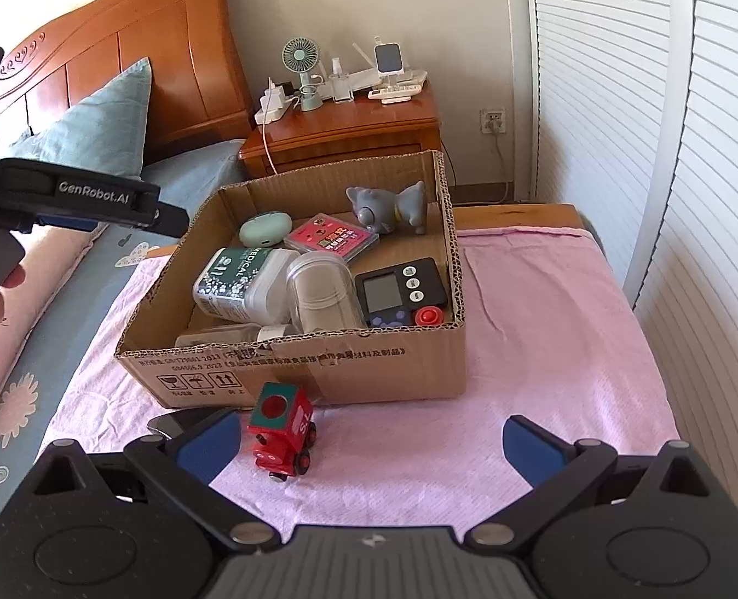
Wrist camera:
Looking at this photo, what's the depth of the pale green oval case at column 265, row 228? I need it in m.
Roughly 0.421 m.
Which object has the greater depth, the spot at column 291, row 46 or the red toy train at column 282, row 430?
That would be the spot at column 291, row 46.
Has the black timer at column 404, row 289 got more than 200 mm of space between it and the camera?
yes
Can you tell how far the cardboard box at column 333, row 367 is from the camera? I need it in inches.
Depth: 9.9 in.
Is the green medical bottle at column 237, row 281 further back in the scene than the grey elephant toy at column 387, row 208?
no
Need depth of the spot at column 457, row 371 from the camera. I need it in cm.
Approximately 25.0 cm.
